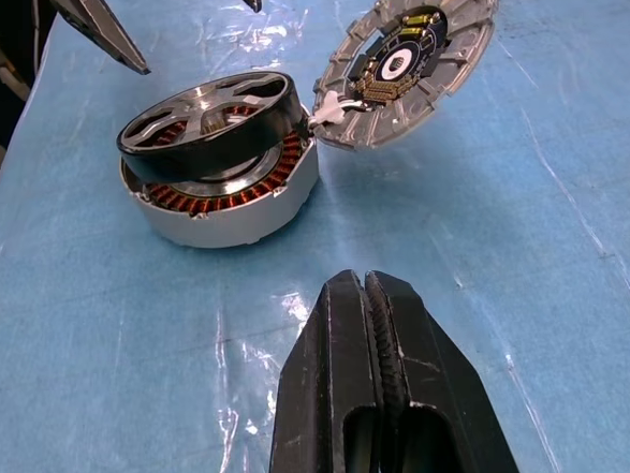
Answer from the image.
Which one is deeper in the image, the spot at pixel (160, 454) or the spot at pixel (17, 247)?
the spot at pixel (17, 247)
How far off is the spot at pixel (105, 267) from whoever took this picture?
roughly 20 cm
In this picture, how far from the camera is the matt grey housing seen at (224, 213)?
roughly 18 cm
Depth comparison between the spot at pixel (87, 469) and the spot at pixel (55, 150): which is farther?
the spot at pixel (55, 150)
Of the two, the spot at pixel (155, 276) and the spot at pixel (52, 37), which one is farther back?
the spot at pixel (52, 37)
